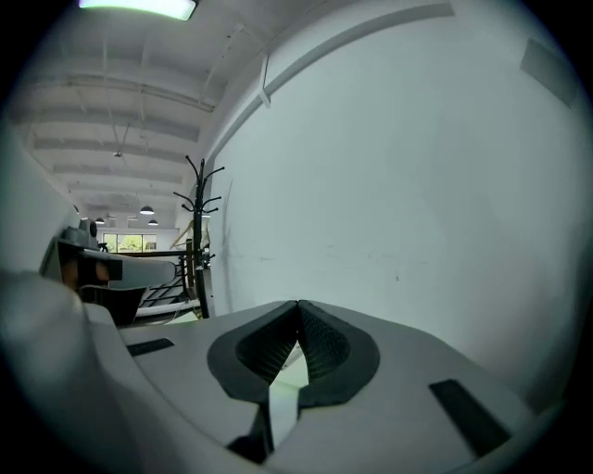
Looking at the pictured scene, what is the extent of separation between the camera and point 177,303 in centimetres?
175.8

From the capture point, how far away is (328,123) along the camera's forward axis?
0.455 metres

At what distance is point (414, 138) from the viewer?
0.275 m

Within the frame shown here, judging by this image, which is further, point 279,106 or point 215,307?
point 215,307

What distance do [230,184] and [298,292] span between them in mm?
943

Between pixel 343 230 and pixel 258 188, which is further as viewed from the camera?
pixel 258 188

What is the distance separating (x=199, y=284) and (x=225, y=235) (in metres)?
0.409

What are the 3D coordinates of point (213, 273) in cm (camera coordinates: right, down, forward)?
(-82.1, 40.0, 124.7)

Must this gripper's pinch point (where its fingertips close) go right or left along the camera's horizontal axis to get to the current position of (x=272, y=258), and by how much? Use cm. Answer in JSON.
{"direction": "left", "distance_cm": 10.3}

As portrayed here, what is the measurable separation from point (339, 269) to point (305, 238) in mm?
170

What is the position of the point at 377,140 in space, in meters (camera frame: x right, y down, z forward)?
(0.245, -0.282, 0.345)

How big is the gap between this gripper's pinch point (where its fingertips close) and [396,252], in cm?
34.4

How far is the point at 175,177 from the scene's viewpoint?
4.161 m

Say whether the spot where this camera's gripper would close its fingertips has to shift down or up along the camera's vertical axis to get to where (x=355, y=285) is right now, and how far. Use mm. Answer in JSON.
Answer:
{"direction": "down", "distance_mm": 105}

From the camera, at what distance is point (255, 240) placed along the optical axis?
0.740 m

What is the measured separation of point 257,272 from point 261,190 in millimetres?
441

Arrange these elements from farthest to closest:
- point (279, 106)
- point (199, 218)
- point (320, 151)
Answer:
1. point (199, 218)
2. point (279, 106)
3. point (320, 151)

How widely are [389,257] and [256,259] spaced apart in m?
0.617

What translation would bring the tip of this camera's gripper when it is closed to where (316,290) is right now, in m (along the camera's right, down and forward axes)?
(0.078, 0.151, 0.373)

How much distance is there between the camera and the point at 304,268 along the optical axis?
51.8 cm

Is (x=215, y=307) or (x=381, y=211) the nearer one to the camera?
(x=381, y=211)

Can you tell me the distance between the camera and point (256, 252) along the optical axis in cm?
73.3

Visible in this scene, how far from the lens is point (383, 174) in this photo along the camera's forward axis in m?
0.343

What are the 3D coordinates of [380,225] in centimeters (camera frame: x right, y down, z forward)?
(23.0, -2.2, 35.2)

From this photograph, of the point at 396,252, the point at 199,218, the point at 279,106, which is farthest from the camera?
the point at 199,218

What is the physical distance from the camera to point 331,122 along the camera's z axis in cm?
44.7

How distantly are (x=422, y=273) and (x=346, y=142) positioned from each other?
0.457 m
